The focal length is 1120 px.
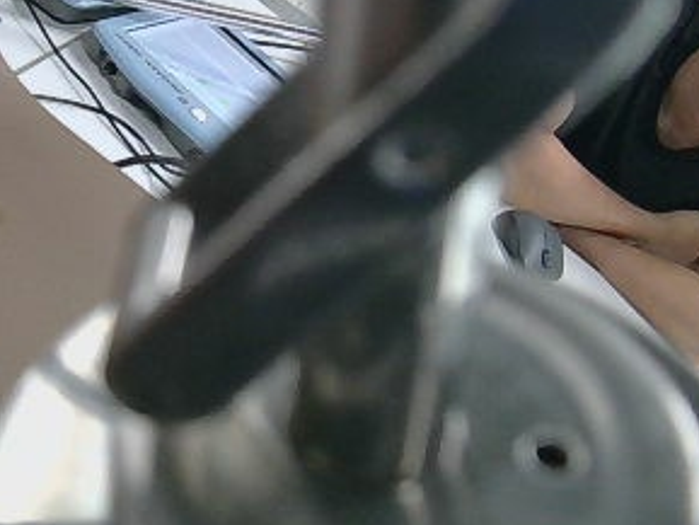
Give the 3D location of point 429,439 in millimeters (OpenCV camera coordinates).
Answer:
(9, 20, 131)

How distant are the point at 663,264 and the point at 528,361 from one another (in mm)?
1250

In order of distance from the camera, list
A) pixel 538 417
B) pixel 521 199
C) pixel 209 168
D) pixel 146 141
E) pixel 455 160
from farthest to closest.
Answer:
1. pixel 521 199
2. pixel 146 141
3. pixel 538 417
4. pixel 209 168
5. pixel 455 160

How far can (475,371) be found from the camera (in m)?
0.145

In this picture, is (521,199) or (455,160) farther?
(521,199)

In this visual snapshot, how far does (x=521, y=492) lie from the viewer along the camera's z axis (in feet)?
0.436

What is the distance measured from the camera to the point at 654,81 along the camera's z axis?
1346 mm

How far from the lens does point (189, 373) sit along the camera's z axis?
0.383ft

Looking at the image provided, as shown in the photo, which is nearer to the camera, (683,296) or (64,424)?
(64,424)

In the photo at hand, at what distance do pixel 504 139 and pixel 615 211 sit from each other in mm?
1276

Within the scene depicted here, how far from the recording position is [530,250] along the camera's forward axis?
1.218m

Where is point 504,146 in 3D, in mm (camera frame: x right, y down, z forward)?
(13, -10, 99)

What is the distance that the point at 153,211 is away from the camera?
0.411 feet

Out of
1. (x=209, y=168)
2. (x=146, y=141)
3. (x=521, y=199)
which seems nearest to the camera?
(x=209, y=168)

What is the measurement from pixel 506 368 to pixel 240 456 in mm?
36

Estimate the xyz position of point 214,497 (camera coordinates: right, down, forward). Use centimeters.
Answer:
(-1.6, 2.7, 12.8)

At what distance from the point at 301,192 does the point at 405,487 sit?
0.143 feet

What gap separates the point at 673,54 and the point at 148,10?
64.9 centimetres

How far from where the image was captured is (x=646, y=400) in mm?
146

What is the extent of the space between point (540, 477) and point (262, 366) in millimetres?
39

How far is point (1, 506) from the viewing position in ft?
0.429

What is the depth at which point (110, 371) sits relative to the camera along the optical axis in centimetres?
11.9
